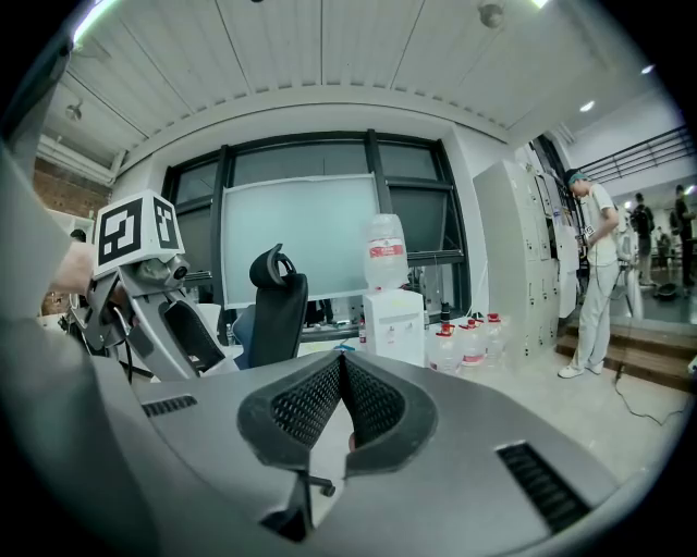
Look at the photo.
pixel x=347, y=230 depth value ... 152 centimeters
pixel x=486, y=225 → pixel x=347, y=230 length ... 136 centimeters
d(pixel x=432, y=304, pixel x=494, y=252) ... 105 centimeters
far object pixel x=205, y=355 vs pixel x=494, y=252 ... pixel x=494, y=252
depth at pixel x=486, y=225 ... 128 centimeters
